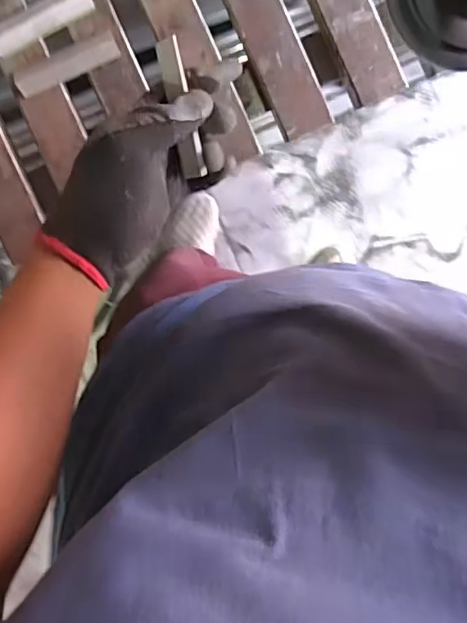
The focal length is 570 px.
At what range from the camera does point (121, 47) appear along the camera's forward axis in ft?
1.683

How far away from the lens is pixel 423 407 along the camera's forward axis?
30.3 cm

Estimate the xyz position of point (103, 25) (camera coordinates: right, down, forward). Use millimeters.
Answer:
(-125, -278, 506)

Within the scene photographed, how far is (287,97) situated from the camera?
0.537 m

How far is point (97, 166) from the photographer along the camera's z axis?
1.197 ft

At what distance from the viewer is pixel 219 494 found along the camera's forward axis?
0.297 metres

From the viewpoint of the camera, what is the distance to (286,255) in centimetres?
145.4

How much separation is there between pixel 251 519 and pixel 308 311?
134 millimetres

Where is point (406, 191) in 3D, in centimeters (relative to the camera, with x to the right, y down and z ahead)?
(42.8, -31.0, 144.8)

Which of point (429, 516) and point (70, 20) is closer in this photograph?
point (429, 516)

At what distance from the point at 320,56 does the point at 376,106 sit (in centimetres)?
88.4

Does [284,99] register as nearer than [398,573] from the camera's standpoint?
No

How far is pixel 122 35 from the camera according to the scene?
0.513 meters

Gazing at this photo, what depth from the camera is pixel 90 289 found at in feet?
1.333

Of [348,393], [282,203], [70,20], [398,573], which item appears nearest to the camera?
[398,573]

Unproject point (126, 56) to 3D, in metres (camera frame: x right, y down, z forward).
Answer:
(-0.103, -0.249, 0.515)

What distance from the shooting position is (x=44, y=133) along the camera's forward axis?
0.529 metres

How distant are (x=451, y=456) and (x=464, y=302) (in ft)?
0.506

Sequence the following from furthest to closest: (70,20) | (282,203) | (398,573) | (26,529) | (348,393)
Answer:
(282,203), (70,20), (26,529), (348,393), (398,573)

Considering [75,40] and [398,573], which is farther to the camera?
[75,40]

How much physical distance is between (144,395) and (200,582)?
164mm

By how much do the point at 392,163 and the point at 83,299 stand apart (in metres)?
1.191

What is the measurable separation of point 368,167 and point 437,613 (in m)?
1.281
